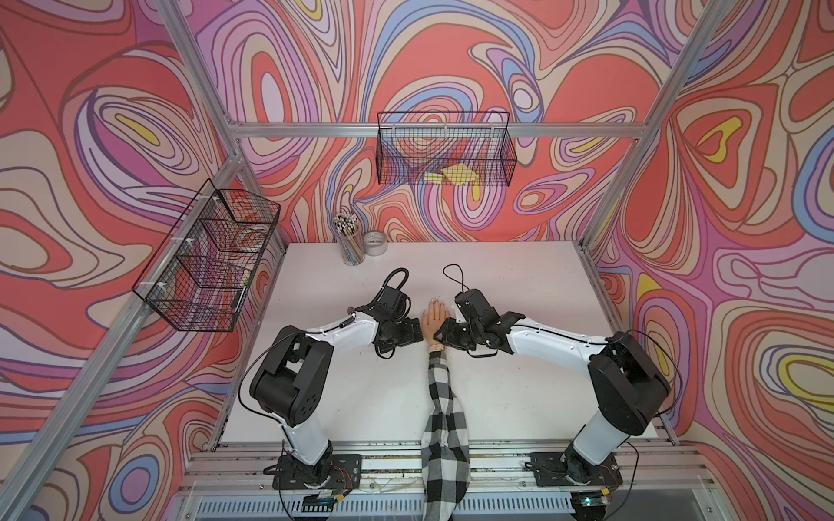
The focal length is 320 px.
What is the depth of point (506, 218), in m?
1.196
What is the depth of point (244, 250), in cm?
83.5
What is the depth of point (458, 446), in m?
0.764
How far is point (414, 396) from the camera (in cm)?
86.1
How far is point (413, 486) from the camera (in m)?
0.739
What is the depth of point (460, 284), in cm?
82.6
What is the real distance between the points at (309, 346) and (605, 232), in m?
1.099
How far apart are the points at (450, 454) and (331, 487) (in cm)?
28.2
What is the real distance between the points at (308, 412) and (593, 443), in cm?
52.2
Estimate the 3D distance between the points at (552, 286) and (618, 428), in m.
0.663
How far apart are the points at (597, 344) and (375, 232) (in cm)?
88.7
